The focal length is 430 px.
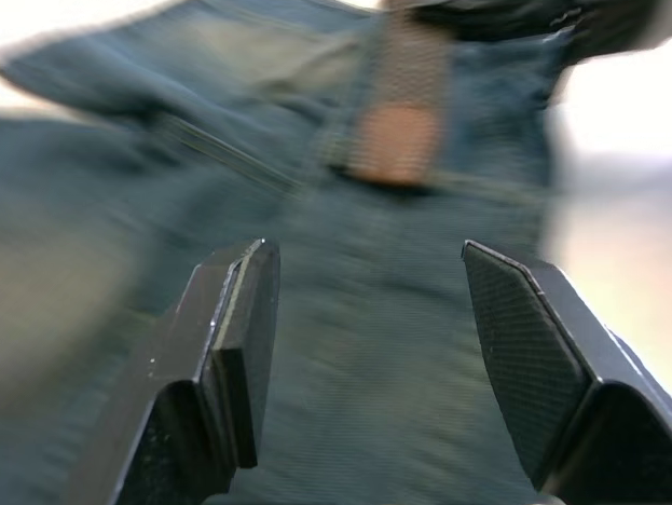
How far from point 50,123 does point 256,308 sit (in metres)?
0.244

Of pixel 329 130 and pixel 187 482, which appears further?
pixel 329 130

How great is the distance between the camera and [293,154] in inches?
9.35

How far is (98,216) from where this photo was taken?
19.7 centimetres

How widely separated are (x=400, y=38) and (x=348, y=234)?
0.454ft

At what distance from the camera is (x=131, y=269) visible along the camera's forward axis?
0.585 feet

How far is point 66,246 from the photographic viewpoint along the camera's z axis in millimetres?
183

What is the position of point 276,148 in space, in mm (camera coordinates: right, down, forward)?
(-34, -59, 240)

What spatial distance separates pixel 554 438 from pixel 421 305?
4.45 inches

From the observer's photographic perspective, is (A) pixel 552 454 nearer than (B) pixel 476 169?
Yes

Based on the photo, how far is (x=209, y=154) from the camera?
0.233m

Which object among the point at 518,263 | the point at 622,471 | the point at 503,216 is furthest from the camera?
the point at 503,216

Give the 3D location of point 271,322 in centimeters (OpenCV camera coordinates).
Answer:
(-1.3, 1.3, 8.2)

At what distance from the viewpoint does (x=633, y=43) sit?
0.727 ft

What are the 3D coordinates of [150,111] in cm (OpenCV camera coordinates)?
(-11.3, -8.6, 25.6)

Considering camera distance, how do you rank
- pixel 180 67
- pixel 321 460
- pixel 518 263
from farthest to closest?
pixel 180 67 → pixel 321 460 → pixel 518 263

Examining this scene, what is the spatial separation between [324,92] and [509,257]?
0.237 metres

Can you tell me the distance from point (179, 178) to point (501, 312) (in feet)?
0.609

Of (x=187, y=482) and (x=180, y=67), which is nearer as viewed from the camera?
(x=187, y=482)

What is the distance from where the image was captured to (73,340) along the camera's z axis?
0.155 m

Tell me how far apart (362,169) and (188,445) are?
0.187 metres

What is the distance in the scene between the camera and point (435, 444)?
0.143 metres

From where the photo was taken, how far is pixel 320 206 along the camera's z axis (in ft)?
0.691
